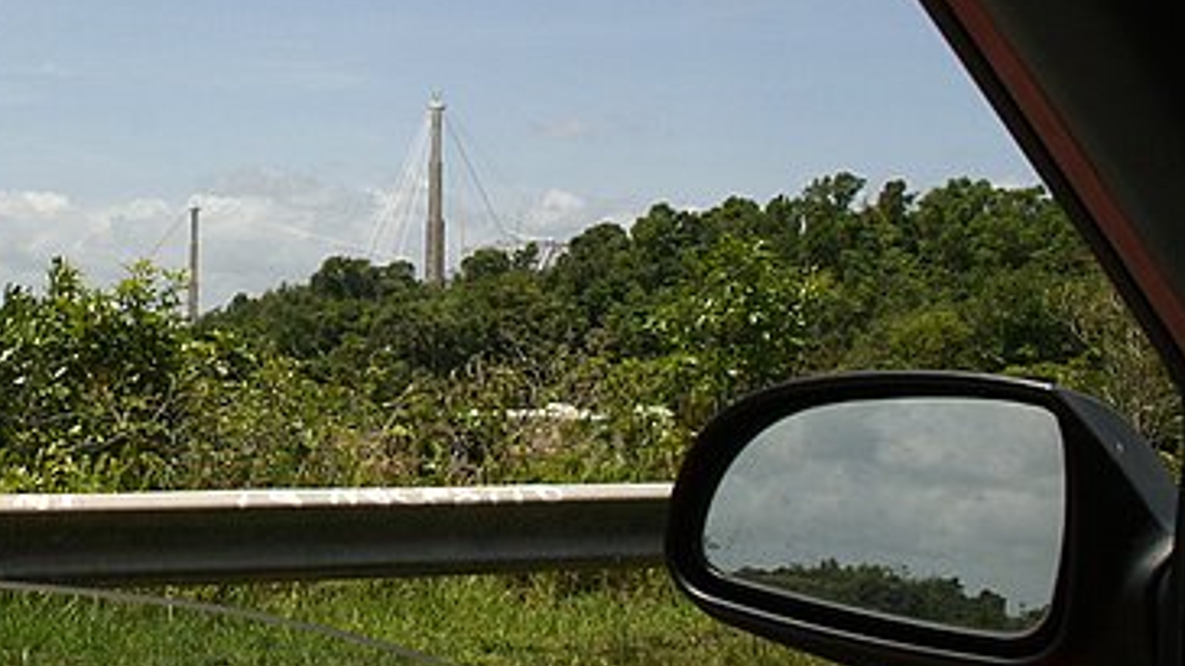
Operator: Check whether the distance from the camera to the surface at (702, 492) is below 3.4 ft. Yes or no?
Robot: No
Operator: Check whether the distance from the camera to the car side mirror is below 2.1 ft. Yes or no?
Robot: No
Operator: Check whether the distance from the camera to the mirror housing is below 3 ft. Yes or no?
Robot: No
Operator: Check whether the distance from the camera to the mirror glass is below 7.4 ft. Yes or no?
Robot: Yes
Operator: Check whether the distance from the camera to the surface at (1183, 115) is below 7 ft. Yes or no?
Robot: Yes
Operator: Check whether the distance from the camera to the surface at (1098, 183) is below 3 ft. Yes or no?
Robot: No
Operator: From the viewpoint of this shot, is the surface at (1017, 570) under 6 ft away? Yes or no?
Robot: Yes
